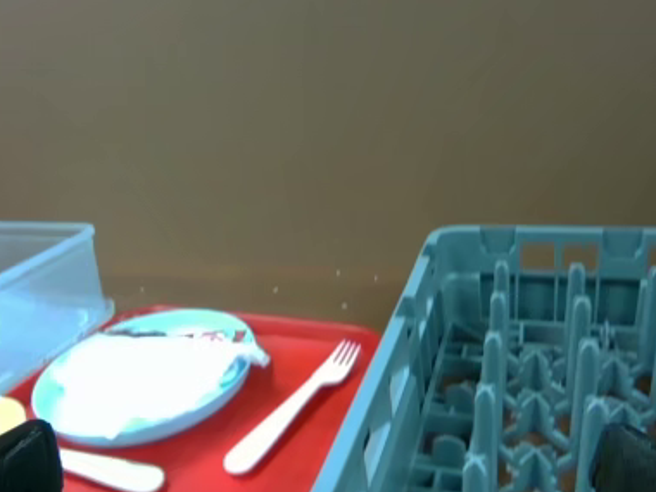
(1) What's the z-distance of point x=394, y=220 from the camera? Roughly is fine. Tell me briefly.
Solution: Around 63 cm.
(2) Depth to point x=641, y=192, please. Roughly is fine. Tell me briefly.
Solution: I'd say 54 cm.
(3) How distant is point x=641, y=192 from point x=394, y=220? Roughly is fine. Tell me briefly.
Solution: It's about 25 cm.
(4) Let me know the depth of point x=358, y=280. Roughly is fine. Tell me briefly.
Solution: 63 cm.
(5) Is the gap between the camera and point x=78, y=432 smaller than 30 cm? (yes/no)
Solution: No.
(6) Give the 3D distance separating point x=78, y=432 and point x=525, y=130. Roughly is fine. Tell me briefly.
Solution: roughly 48 cm
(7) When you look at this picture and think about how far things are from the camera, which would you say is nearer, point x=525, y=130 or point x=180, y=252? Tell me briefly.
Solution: Point x=525, y=130, I think.
